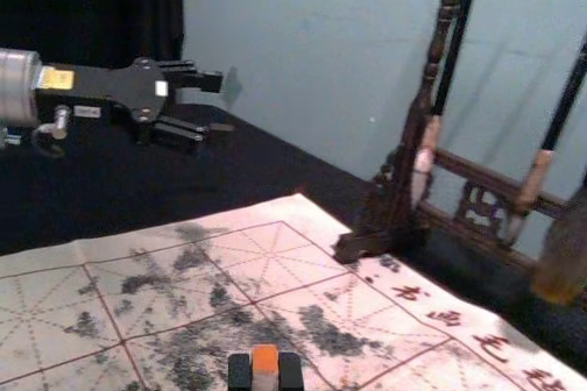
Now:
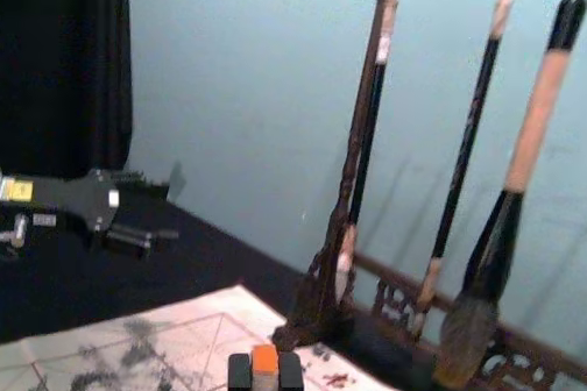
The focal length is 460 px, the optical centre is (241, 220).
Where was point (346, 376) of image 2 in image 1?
[418, 289]
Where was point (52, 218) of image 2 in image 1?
[96, 110]
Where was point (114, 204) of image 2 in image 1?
[162, 94]
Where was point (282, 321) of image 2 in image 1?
[347, 230]
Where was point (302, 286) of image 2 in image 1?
[371, 190]
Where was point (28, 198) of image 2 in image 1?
[69, 87]
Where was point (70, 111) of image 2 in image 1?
[120, 14]
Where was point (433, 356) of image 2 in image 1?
[532, 267]
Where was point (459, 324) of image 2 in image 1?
[571, 230]
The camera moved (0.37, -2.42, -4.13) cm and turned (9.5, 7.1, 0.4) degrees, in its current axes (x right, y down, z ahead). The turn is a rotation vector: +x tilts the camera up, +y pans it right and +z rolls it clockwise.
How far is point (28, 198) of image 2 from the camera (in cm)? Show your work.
Match in image 1: (69, 87)
Lens distortion: small
Without the rotation = (69, 87) rotated by (-9.5, -7.1, -0.4) degrees = (7, 163)
Shift in y = 163 - 198 = -35 px
Pixels from centre = 163 - 220 = -57 px
Depth = (focal length * move down - pixels from centre * move ahead) / shift = (460 * (-2.42) - (-57) * (-4.13)) / (-35) = (-1113.2 - 235.41) / (-35) = -1348.61 / (-35) = 38.5 cm
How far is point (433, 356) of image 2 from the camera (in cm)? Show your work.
Match in image 1: (532, 267)
Lens distortion: small
Without the rotation = (532, 267) rotated by (-9.5, -7.1, -0.4) degrees = (465, 338)
Shift in x = 465 - 433 = 32 px
Pixels from centre = 465 - 241 = 224 px
Depth = (focal length * move right - pixels from centre * move ahead) / shift = (460 * 0.37 - 224 * (-4.13)) / 32 = (170.2 - (-925.12)) / 32 = 1095.32 / 32 = 34.2 cm
